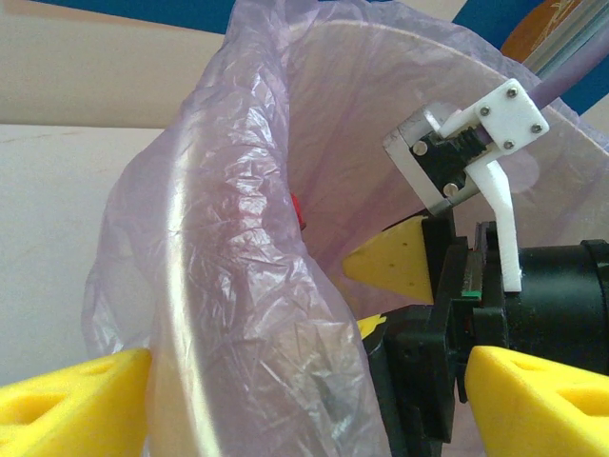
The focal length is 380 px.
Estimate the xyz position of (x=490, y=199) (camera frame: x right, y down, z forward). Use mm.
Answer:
(69, -11, 139)

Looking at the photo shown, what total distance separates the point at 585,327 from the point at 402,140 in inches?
3.76

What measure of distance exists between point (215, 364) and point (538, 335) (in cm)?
12.5

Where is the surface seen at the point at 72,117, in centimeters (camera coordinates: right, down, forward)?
(-27.5, -13.1, 43.9)

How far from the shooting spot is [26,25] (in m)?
0.345

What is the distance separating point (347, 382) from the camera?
0.260 ft

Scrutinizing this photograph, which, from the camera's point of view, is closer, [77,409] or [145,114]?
[77,409]

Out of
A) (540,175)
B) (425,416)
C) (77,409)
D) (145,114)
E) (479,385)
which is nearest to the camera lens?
(77,409)

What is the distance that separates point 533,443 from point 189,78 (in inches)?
19.15

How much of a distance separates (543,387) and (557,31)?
2.659ft

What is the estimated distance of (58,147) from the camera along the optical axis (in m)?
0.404

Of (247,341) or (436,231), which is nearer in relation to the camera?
(247,341)

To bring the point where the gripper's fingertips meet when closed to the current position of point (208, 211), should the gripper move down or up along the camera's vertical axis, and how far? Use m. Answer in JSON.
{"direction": "up", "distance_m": 0.039}

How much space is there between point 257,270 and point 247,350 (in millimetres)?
17

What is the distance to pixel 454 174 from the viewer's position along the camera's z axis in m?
0.142

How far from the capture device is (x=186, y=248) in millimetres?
80

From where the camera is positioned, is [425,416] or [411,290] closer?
[425,416]

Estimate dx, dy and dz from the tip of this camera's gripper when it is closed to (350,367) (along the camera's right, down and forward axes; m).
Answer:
(0.008, -0.005, -0.013)

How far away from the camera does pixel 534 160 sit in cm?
23.7

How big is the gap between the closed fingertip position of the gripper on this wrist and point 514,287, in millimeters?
92

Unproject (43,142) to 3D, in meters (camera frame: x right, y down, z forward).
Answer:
(-0.282, -0.092, 0.399)

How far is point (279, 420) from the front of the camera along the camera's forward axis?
73 millimetres

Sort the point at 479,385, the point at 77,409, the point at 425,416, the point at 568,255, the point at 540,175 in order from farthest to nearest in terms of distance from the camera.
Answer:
1. the point at 540,175
2. the point at 568,255
3. the point at 425,416
4. the point at 479,385
5. the point at 77,409

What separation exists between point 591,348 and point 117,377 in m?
0.153

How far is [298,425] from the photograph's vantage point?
0.241ft

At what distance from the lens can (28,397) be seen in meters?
0.071

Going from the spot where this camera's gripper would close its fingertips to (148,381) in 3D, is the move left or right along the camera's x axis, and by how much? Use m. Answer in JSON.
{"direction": "left", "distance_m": 0.039}
